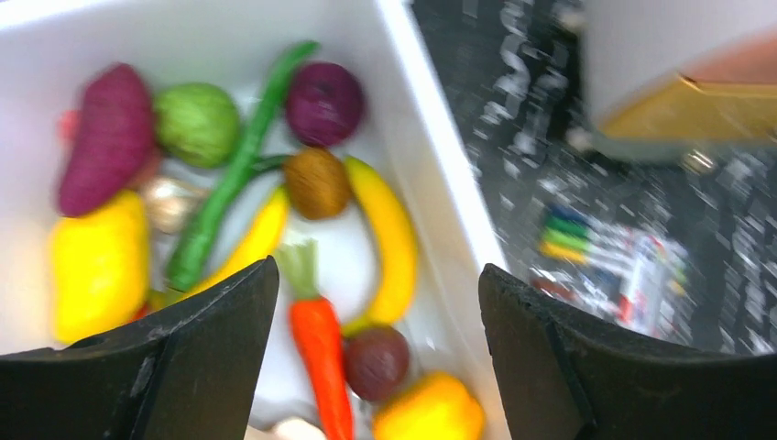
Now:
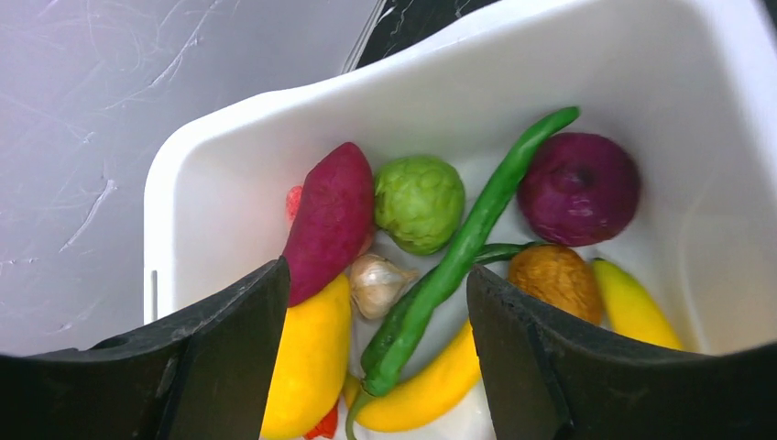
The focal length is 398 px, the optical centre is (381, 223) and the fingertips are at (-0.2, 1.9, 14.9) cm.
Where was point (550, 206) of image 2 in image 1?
[304, 114]
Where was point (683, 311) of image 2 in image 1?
[398, 184]
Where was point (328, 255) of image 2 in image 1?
[114, 161]
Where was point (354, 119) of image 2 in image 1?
[123, 40]
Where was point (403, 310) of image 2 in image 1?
[199, 215]
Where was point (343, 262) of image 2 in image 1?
[130, 168]
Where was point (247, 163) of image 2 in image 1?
[11, 73]
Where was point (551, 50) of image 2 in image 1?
out of view
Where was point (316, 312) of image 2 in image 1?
[111, 220]
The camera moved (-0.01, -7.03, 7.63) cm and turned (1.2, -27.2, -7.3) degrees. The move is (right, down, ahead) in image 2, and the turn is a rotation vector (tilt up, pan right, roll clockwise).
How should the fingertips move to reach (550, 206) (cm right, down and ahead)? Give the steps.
In image 1: (304, 114)
Lens distortion: small
Without the rotation = (304, 114) rotated by (-1.2, 27.2, 7.3) degrees = (511, 123)
Shift in y = 123 - 206 = -83 px
Pixels from centre = 123 - 223 = -100 px
Depth = (focal length × move down - pixels from centre × move ahead) / shift = (398 × (-7.03) - (-100) × 7.63) / (-83) = (-2797.94 - (-763)) / (-83) = -2034.94 / (-83) = 24.5 cm
Right of the camera = (x - centre x) × depth / focal length = (550 - 381) × 24.5 / 398 = 10.4 cm
Down from the camera = (y - centre y) × depth / focal length = (206 - 223) × 24.5 / 398 = -1.0 cm
Offset = (right, down, depth) - fingertips = (10.4, -1.0, 24.5) - (-0.2, 1.9, 14.9) = (10.6, -2.9, 9.6) cm
Between the fingers? no
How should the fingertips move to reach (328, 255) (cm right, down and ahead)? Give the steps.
In image 1: (114, 161)
Lens distortion: small
Without the rotation = (114, 161) rotated by (-1.2, 27.2, 7.3) degrees = (342, 162)
Shift in y = 162 - 255 = -93 px
Pixels from centre = 162 - 223 = -61 px
Depth = (focal length × move down - pixels from centre × move ahead) / shift = (398 × (-7.03) - (-61) × 7.63) / (-93) = (-2797.94 - (-465.43)) / (-93) = -2332.51 / (-93) = 25.1 cm
Right of the camera = (x - centre x) × depth / focal length = (328 - 381) × 25.1 / 398 = -3.3 cm
Down from the camera = (y - centre y) × depth / focal length = (255 - 223) × 25.1 / 398 = 2.0 cm
Offset = (right, down, depth) - fingertips = (-3.3, 2.0, 25.1) - (-0.2, 1.9, 14.9) = (-3.1, 0.1, 10.2) cm
Between the fingers? no
